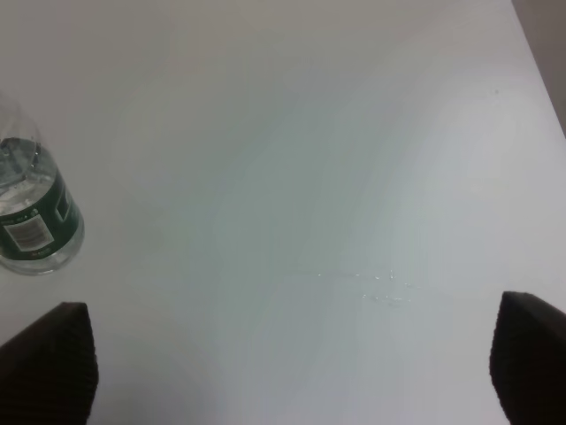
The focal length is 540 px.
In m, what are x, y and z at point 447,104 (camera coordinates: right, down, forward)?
(0.146, -0.097, 0.488)

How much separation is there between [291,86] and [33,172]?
255 mm

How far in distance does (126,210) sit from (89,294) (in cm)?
7.1

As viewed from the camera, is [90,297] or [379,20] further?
[379,20]

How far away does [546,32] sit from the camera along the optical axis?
676 mm

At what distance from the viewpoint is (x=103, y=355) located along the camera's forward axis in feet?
1.113

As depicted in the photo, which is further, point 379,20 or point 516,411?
point 379,20

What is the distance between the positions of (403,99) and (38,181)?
318 millimetres

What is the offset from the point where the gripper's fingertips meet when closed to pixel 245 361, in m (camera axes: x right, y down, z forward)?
(-0.027, 0.063, 0.219)

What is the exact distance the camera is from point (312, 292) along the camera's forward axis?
1.212 ft

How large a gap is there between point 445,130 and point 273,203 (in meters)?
0.169

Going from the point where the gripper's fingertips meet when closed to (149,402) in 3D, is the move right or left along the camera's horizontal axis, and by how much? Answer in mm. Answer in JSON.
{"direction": "left", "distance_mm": 83}

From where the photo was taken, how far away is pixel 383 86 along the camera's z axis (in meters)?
0.500

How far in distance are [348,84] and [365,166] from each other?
0.100 meters

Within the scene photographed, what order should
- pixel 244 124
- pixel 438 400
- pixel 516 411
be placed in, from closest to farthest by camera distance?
1. pixel 516 411
2. pixel 438 400
3. pixel 244 124

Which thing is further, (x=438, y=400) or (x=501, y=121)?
(x=501, y=121)

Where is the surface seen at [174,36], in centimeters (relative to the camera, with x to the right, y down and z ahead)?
(-10.7, -17.2, 52.8)

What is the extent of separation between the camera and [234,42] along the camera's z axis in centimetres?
52.7

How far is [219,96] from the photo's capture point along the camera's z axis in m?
0.481

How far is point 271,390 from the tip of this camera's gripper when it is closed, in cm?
22.4

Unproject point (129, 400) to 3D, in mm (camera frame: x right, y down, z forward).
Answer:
(-93, 111, 324)

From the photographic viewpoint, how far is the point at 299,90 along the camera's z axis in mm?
491

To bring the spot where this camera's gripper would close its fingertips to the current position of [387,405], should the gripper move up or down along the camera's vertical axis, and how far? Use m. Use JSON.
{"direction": "down", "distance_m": 0.086}

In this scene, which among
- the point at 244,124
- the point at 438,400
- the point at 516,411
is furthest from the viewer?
the point at 244,124

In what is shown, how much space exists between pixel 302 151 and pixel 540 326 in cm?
35.3

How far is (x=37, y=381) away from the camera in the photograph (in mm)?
92

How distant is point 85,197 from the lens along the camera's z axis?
41.0 centimetres
